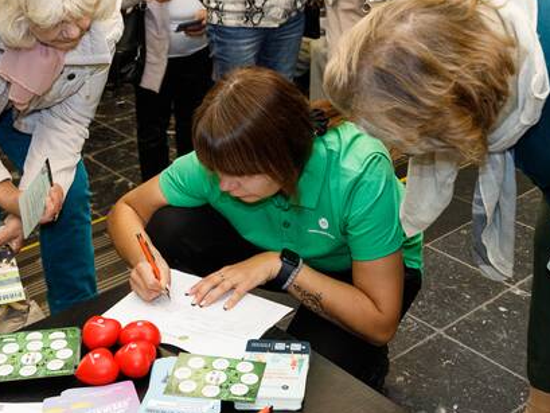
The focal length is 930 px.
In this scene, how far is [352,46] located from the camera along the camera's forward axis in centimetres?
138

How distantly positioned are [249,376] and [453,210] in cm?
203

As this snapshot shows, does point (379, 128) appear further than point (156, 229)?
No

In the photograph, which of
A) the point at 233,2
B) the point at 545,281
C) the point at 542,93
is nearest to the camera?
the point at 542,93

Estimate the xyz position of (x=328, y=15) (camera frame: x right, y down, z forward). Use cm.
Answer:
(19, -69, 332)

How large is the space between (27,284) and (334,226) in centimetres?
164

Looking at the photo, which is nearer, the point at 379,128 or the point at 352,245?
the point at 379,128

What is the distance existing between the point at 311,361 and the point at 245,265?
287 mm

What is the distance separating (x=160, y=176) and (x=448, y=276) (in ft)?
4.14

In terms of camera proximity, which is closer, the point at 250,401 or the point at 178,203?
the point at 250,401

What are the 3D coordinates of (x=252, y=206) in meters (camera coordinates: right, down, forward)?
(-0.05, 0.00, 2.06)

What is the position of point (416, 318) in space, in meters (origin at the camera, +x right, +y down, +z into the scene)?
(0.42, 0.33, 2.86)

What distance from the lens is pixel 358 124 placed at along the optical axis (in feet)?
4.68

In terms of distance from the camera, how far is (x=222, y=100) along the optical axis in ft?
5.67

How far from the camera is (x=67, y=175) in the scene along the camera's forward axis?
2416 millimetres

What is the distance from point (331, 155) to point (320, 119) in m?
0.08

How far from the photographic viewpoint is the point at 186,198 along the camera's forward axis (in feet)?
6.95

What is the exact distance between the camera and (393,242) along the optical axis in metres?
1.89

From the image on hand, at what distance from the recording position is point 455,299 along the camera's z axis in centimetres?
295

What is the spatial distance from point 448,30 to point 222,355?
0.71 m

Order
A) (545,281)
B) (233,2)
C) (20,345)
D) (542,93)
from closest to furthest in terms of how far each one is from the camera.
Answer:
(542,93) < (20,345) < (545,281) < (233,2)

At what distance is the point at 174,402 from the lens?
1544 mm

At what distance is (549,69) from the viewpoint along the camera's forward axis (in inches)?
56.2
